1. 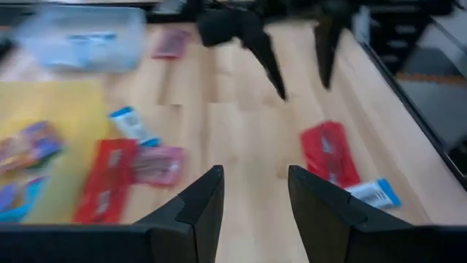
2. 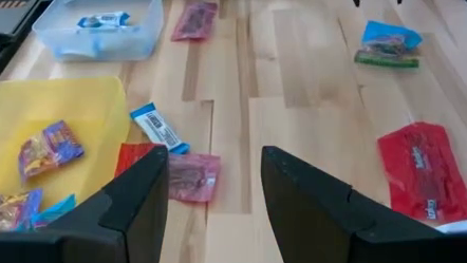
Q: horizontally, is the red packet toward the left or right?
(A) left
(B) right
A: B
